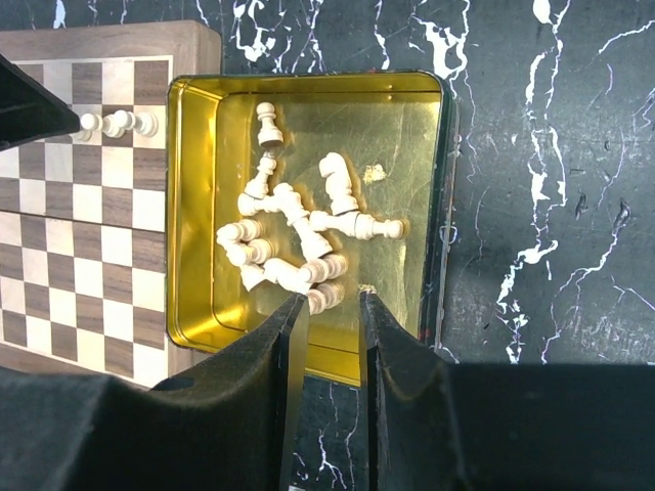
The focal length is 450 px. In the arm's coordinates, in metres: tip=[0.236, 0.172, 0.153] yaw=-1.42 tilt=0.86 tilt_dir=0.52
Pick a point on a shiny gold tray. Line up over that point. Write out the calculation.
Shiny gold tray: at (373, 117)
Spot straight below the gripper: (422, 259)
Offset right in the picture ≈ -0.031 m
Offset up in the picture ≈ 0.088 m
Picture right, in the arm's axes = (cos(yaw), sin(yaw)) = (cos(-1.42), sin(-1.42)) = (0.150, -0.989)
Picture up, in the arm's axes = (-sin(yaw), cos(yaw)) = (0.989, 0.150)
Move = offset right × picture right + offset up × picture up = -0.031 × (0.150, -0.989) + 0.088 × (0.989, 0.150) = (0.082, 0.044) m
New position = tip + move = (0.236, 0.172) + (0.082, 0.044) = (0.318, 0.216) m
Length of the move = √(0.082² + 0.044²) = 0.093 m
Already lined up (within 0.02 m)? 0.093 ≥ 0.02, so no
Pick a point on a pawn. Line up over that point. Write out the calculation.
Pawn: at (270, 137)
Spot straight below the gripper: (422, 259)
Offset right in the picture ≈ -0.095 m
Offset up in the picture ≈ 0.077 m
Picture right, in the arm's axes = (cos(yaw), sin(yaw)) = (cos(-1.42), sin(-1.42)) = (0.150, -0.989)
Picture up, in the arm's axes = (-sin(yaw), cos(yaw)) = (0.989, 0.150)
Move = offset right × picture right + offset up × picture up = -0.095 × (0.150, -0.989) + 0.077 × (0.989, 0.150) = (0.062, 0.106) m
New position = tip + move = (0.236, 0.172) + (0.062, 0.106) = (0.298, 0.278) m
Length of the move = √(0.062² + 0.106²) = 0.123 m
Already lined up (within 0.02 m)? 0.123 ≥ 0.02, so no
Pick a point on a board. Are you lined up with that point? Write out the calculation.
Board: at (53, 205)
Spot straight below the gripper: (422, 259)
Offset right in the picture ≈ -0.291 m
Offset up in the picture ≈ 0.035 m
Picture right, in the arm's axes = (cos(yaw), sin(yaw)) = (cos(-1.42), sin(-1.42)) = (0.150, -0.989)
Picture up, in the arm's axes = (-sin(yaw), cos(yaw)) = (0.989, 0.150)
Move = offset right × picture right + offset up × picture up = -0.291 × (0.150, -0.989) + 0.035 × (0.989, 0.150) = (-0.009, 0.293) m
New position = tip + move = (0.236, 0.172) + (-0.009, 0.293) = (0.227, 0.465) m
Length of the move = √((-0.009)² + 0.293²) = 0.293 m
Lined up (within 0.02 m)? 0.293 ≥ 0.02, so no
